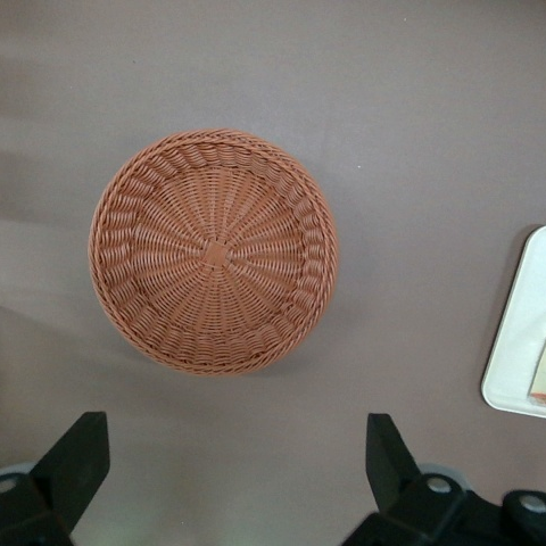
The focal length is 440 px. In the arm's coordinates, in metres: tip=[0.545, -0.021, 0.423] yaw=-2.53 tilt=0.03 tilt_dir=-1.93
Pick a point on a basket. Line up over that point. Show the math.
Basket: at (214, 241)
Going straight down, the gripper lands at: (253, 273)
Gap right in the image ≈ -0.048 m
Gap up in the image ≈ 0.041 m
Image right, in the arm's axes = (cos(yaw), sin(yaw)) = (cos(-2.53), sin(-2.53)) = (-0.819, -0.574)
Image up, in the arm's axes = (-sin(yaw), cos(yaw)) = (0.574, -0.819)
Move = gap right × image right + gap up × image up = -0.048 × (-0.819, -0.574) + 0.041 × (0.574, -0.819) = (0.063, -0.006) m
Goal = tip + move = (0.545, -0.021) + (0.063, -0.006) = (0.608, -0.027) m
Distance to move = √(0.063² + (-0.006)²) = 0.063 m
Lined up already (within 0.02 m)? 0.063 ≥ 0.02, so no
